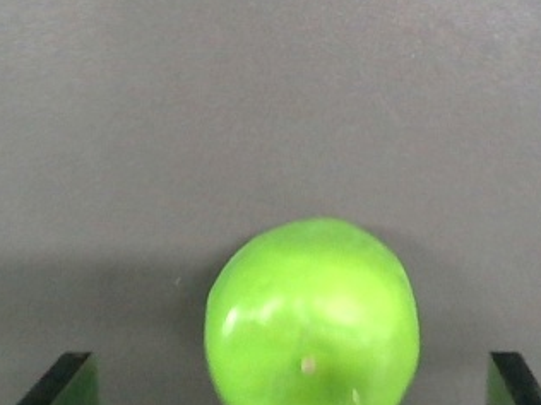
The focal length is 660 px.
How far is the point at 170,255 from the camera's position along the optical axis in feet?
0.921

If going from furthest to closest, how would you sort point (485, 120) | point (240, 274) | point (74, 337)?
1. point (74, 337)
2. point (485, 120)
3. point (240, 274)

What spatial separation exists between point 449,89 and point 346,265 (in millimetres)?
101

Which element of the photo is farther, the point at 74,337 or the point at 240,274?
the point at 74,337

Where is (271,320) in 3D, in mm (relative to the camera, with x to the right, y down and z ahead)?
(1, 35, 206)

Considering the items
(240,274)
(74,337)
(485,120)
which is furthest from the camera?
(74,337)

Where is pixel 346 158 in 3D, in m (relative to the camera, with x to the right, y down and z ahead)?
(0.032, -0.019, 0.272)

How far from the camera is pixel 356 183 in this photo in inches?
10.73

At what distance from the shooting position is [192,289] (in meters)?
0.281

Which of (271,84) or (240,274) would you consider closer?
(240,274)

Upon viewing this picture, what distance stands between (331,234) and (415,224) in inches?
2.54

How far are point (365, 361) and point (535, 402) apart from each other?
0.083 m

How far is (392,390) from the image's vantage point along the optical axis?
0.699 feet

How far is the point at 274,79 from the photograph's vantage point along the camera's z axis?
0.271m

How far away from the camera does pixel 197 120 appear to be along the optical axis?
0.902 feet

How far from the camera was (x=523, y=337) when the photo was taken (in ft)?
0.897

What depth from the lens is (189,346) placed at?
284 millimetres

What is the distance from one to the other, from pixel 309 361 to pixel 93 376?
0.069 meters

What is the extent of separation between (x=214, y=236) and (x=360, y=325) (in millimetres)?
93

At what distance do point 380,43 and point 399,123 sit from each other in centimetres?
3.4

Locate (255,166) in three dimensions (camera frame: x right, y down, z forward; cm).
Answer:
(-0.6, -1.5, 27.5)

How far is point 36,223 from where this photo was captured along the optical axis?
0.931 ft
